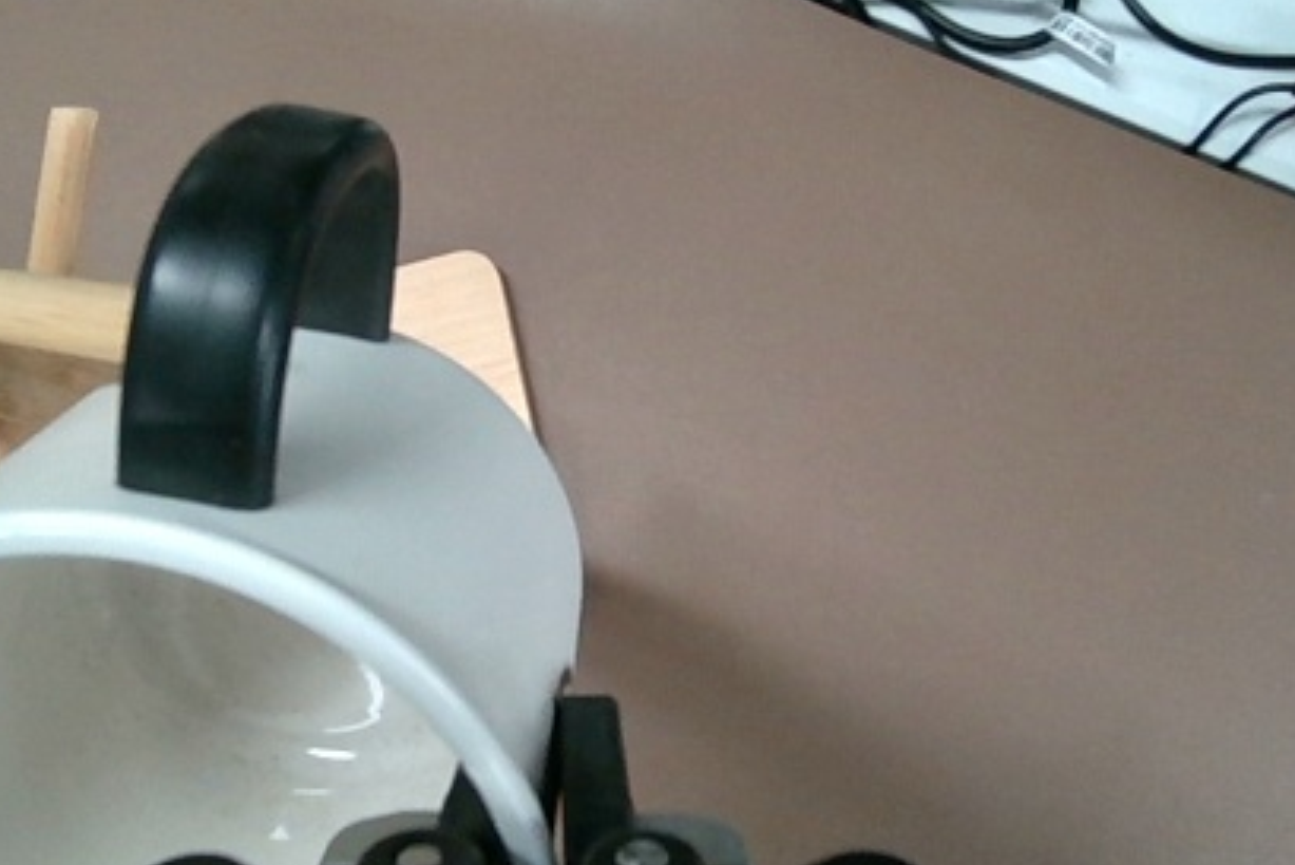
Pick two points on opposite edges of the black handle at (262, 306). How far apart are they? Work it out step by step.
True size ≈ 4.5 cm
Edges: (230, 503), (295, 110)
Size in the image = sqrt((295 - 230)^2 + (503 - 110)^2) = 398 px
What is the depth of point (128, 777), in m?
0.19
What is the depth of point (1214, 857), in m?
0.43
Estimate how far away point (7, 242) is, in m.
0.52
